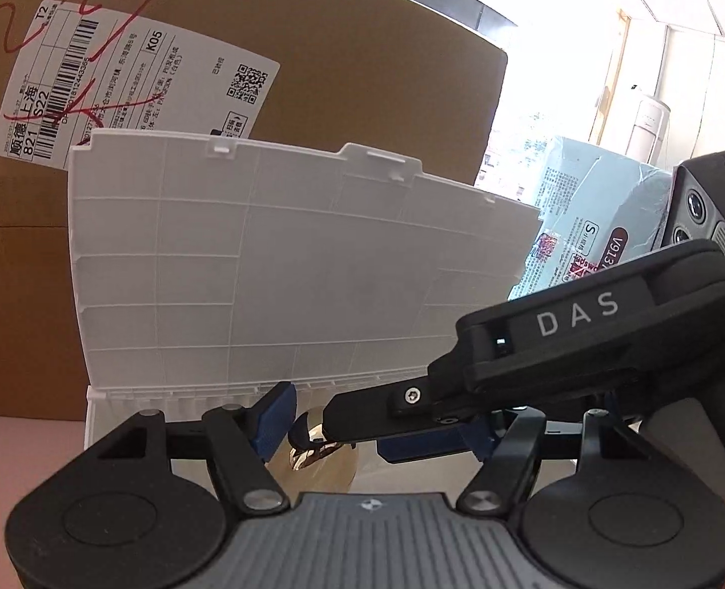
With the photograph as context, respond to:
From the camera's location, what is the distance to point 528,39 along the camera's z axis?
3.130 m

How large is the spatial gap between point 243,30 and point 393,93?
0.083 metres

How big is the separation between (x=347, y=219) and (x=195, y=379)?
0.284 ft

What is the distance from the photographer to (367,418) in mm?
118

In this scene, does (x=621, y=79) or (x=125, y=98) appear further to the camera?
(x=621, y=79)

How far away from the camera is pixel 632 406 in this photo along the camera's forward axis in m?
0.094

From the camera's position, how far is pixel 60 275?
14.3cm

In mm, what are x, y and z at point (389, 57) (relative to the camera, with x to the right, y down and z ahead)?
(13, -121, 163)

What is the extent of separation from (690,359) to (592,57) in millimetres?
3599

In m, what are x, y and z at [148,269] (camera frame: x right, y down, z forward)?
(-0.069, -0.008, 0.107)

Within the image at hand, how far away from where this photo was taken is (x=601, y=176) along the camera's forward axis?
1.076 feet

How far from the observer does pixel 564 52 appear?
8.769 ft

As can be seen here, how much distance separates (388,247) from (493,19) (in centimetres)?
445.6

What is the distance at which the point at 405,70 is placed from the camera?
0.170 meters

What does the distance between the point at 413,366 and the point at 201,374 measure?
10.8 centimetres

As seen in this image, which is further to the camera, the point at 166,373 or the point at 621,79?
the point at 621,79

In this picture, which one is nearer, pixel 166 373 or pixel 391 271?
pixel 166 373

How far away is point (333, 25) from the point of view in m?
0.145

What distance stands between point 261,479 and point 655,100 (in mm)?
2625

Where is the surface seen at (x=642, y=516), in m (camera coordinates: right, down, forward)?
(0.049, 0.039, 0.043)

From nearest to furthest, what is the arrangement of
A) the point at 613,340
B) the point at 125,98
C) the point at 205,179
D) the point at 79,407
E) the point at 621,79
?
the point at 613,340 < the point at 205,179 < the point at 125,98 < the point at 79,407 < the point at 621,79

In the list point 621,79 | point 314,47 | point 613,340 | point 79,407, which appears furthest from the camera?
point 621,79

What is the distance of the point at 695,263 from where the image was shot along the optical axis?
6.4 centimetres
